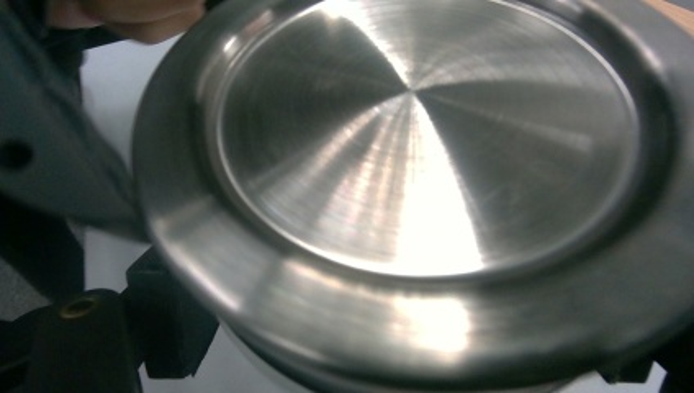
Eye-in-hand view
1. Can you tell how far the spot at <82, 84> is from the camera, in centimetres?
33.8 cm
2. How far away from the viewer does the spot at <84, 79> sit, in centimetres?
34.2 cm
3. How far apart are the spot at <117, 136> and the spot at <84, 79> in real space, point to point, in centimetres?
10.1 cm
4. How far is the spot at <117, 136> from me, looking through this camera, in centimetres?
29.5 cm
